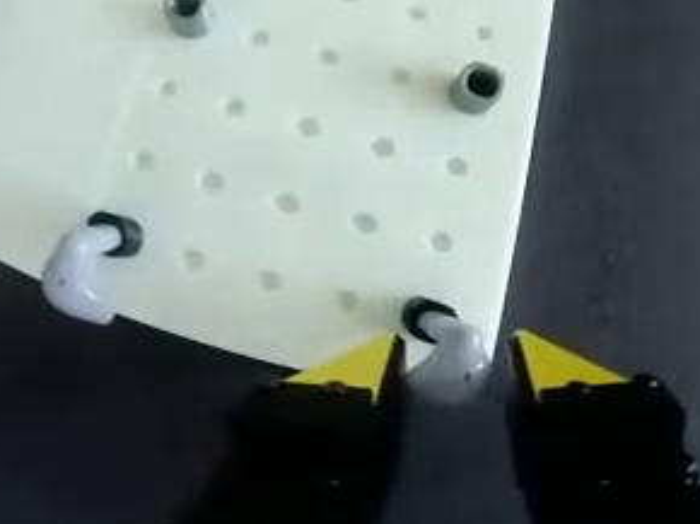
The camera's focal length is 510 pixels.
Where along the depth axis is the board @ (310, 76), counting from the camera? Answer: Approximately 5.1 inches
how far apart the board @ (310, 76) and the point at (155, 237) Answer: Approximately 2.3 inches
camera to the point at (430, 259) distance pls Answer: Approximately 5.1 inches
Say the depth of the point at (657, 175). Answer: Approximately 5.5 inches
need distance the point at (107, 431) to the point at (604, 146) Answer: Approximately 6.8 inches
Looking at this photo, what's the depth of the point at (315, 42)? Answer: Approximately 5.1 inches
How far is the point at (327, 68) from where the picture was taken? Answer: Approximately 5.1 inches
